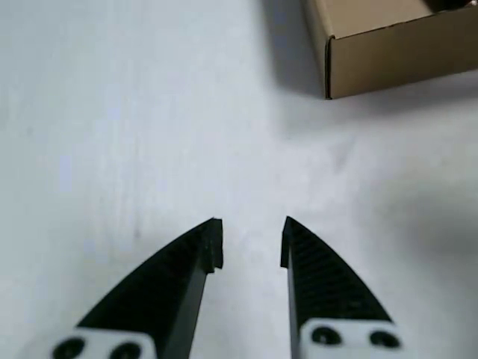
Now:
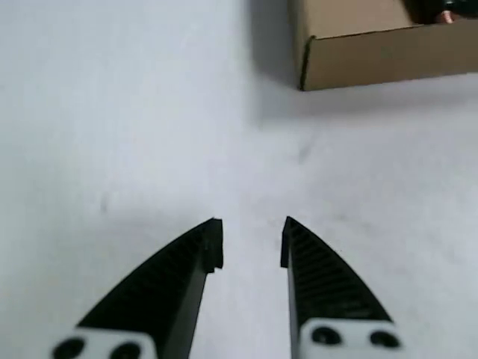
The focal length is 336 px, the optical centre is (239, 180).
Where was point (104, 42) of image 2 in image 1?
[132, 76]
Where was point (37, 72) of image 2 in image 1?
[71, 110]
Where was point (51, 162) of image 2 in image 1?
[82, 193]
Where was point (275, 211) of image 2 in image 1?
[311, 225]
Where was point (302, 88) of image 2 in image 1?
[329, 96]
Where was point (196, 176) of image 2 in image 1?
[224, 195]
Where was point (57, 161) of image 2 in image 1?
[89, 191]
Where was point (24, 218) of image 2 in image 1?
[56, 250]
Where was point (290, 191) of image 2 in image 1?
[326, 203]
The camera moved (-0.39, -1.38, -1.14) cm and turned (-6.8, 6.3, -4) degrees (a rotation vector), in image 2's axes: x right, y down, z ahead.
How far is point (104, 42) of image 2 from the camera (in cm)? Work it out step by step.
In image 1: (132, 76)
Lens distortion: small
Corrected for the turn = (132, 76) rotated by (6.8, -6.3, 4) degrees = (93, 15)
Shift in y = 15 - 42 = -27 px
Pixels from centre = 15 - 180 = -165 px
Depth = (focal length × move down - pixels from centre × move ahead) / shift = (336 × (-1.38) - (-165) × (-1.14)) / (-27) = (-463.68 - 188.1) / (-27) = -651.78 / (-27) = 24.1 cm
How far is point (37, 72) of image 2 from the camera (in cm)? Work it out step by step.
In image 1: (71, 110)
Lens distortion: small
Corrected for the turn = (71, 110) rotated by (6.8, -6.3, 4) degrees = (22, 47)
Shift in y = 47 - 72 = -25 px
Pixels from centre = 47 - 180 = -133 px
Depth = (focal length × move down - pixels from centre × move ahead) / shift = (336 × (-1.38) - (-133) × (-1.14)) / (-25) = (-463.68 - 151.62) / (-25) = -615.3 / (-25) = 24.6 cm
